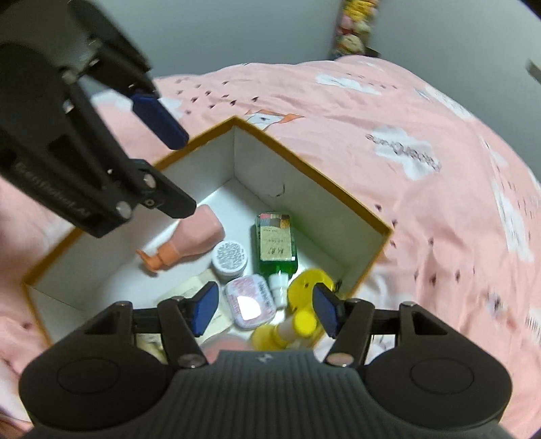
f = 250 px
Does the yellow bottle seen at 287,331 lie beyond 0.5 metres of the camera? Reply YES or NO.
NO.
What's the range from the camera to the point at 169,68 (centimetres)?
107
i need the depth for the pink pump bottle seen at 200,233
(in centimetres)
28
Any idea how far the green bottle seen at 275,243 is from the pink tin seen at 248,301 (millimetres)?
74
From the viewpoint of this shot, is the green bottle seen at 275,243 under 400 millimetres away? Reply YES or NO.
YES.
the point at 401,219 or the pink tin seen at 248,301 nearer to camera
pink tin seen at 248,301
